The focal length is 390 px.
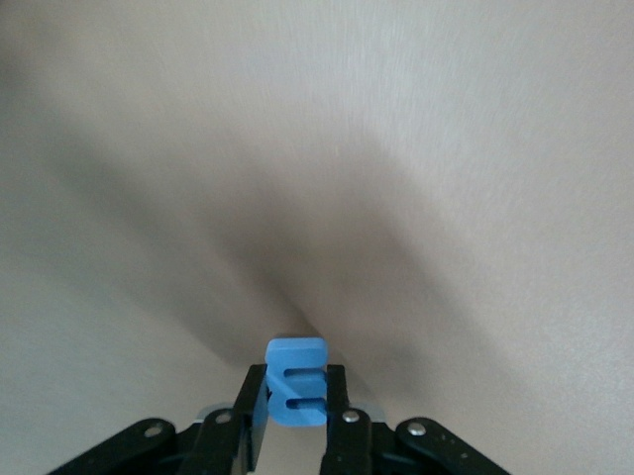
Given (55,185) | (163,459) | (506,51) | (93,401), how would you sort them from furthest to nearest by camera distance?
(93,401)
(55,185)
(506,51)
(163,459)

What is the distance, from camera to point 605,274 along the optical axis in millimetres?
150

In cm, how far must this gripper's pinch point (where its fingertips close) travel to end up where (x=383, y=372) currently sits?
3.9

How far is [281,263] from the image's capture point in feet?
0.519

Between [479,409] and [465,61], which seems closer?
[465,61]

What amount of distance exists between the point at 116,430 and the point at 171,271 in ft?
0.295

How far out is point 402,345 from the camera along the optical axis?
163 mm

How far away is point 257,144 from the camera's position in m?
0.147

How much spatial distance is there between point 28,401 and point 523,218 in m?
0.238

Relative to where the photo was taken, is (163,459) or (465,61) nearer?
(163,459)

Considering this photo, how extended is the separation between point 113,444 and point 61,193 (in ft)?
0.346

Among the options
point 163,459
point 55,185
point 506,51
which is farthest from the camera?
point 55,185

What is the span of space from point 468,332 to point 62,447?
7.97 inches

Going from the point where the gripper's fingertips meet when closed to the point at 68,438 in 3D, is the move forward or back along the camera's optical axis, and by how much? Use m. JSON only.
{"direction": "forward", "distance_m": 0.023}

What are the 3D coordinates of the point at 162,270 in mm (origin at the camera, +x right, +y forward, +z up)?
(-67, 162, -12)

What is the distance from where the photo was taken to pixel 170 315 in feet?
0.549

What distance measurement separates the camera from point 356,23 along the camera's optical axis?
0.134 meters

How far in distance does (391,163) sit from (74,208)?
130 millimetres

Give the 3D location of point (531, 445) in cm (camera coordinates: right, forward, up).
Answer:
(9.5, 17.1, -9.2)

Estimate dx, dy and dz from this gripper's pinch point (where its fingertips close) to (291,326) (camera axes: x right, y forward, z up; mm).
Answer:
(-2, 0, 26)

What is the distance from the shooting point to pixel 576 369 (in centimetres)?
16.1

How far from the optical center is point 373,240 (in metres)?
0.153

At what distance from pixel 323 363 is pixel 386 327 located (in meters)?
0.032

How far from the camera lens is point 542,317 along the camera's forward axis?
6.15 inches

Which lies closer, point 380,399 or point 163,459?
point 163,459

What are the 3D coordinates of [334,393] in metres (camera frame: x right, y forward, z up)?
(0.005, 0.135, -0.053)

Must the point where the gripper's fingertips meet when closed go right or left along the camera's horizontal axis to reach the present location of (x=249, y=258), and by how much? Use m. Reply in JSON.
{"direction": "left", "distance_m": 0.019}
